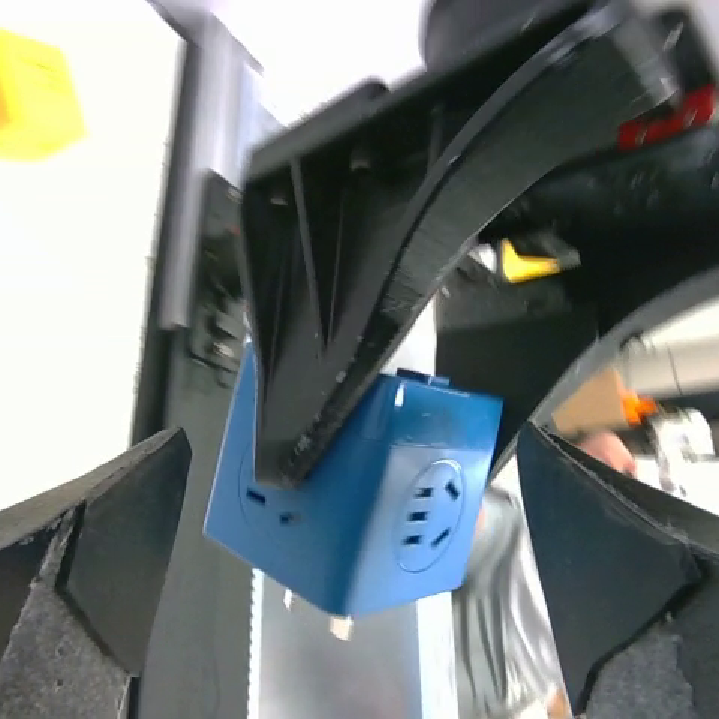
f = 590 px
In the pointing direction, the distance still to close between the jaws and the yellow block at (x=6, y=86) is 0.272 m.
The sideways correction needed to align the end effector with the yellow block at (x=6, y=86) is 0.209 m left.
